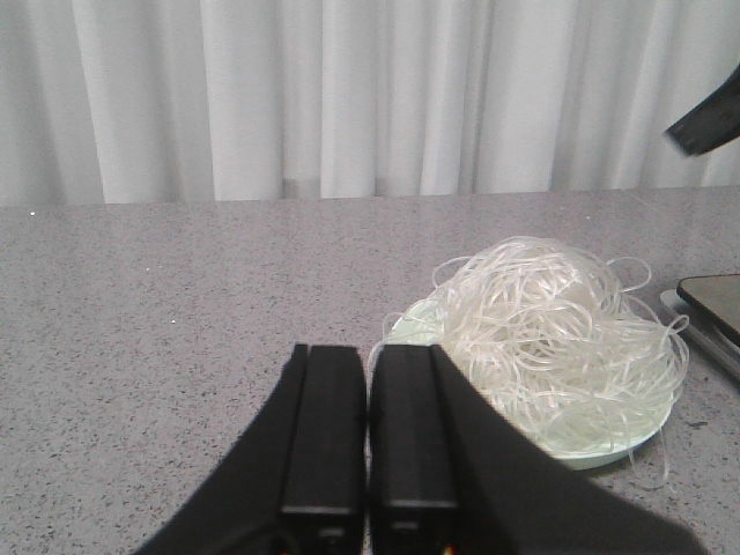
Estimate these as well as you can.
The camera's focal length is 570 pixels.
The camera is 9.8 inches above the table.
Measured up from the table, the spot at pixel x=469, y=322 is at 2.3 inches.
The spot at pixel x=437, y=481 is 7.3 inches above the table.
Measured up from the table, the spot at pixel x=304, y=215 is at 0.0 inches.
